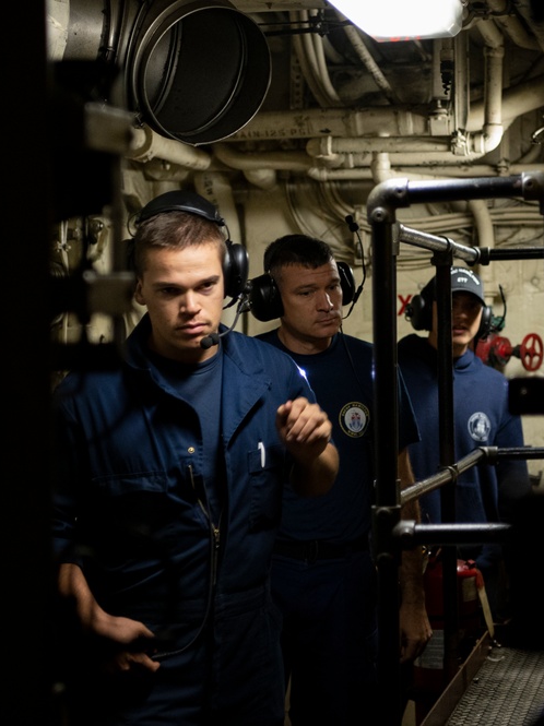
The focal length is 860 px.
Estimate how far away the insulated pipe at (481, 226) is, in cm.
503.9
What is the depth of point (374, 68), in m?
4.152
